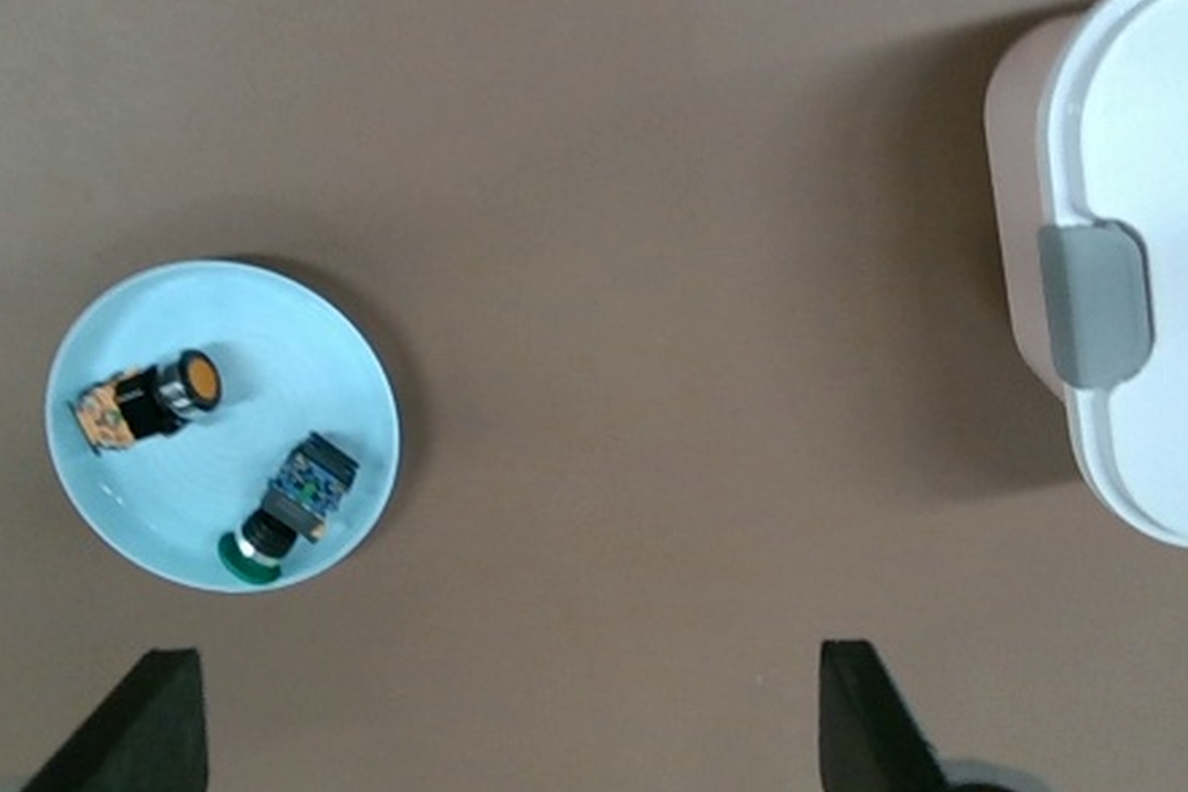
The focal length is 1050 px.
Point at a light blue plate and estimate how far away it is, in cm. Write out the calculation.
Location: (165, 497)
Opposite edges: (47, 426), (397, 426)
Size in pixels = 397 - 47 = 350 px
Real size ~ 18.8 cm
Depth = focal length * real size / size in pixels = 1050 * 18.8 / 350 = 56.4 cm
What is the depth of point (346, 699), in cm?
60.5
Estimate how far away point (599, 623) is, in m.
0.593
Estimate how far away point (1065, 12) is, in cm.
51.8
